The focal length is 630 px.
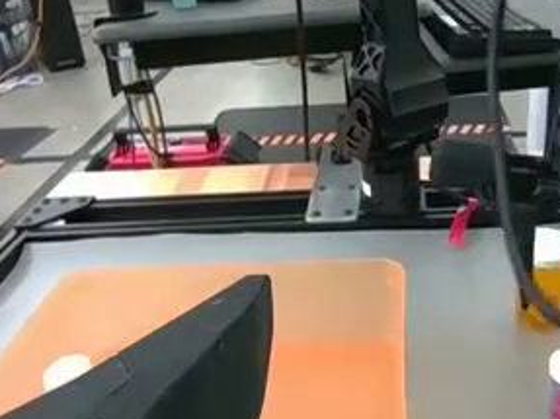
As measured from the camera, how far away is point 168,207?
0.681 metres

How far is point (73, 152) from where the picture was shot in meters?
3.005

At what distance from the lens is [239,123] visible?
2.980 metres

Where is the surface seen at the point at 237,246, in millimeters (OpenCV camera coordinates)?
(-37, 34, 605)

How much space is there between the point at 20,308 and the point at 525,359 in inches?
16.31

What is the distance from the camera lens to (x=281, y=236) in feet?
1.994

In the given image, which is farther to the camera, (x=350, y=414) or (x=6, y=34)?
(x=6, y=34)

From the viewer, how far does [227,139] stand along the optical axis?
1965 mm

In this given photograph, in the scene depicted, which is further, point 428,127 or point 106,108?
point 106,108

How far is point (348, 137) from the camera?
23.40 inches

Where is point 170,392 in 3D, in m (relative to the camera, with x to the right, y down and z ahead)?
(-0.011, 0.019, 0.069)

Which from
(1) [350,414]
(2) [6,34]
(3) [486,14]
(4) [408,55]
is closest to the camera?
(1) [350,414]

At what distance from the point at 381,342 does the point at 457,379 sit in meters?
0.063

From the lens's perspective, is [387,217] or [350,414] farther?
[387,217]

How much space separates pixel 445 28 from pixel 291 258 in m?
0.499

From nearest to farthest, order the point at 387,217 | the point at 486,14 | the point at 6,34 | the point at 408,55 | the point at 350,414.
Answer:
the point at 350,414 < the point at 408,55 < the point at 387,217 < the point at 486,14 < the point at 6,34

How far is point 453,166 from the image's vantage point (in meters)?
0.342

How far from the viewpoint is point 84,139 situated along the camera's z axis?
313.4cm

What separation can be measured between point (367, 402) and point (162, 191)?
1.279 feet

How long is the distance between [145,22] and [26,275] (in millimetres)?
421

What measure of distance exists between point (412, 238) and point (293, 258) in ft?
0.362

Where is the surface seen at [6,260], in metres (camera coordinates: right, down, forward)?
(-0.249, 0.046, 0.629)

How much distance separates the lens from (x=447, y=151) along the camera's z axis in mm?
343
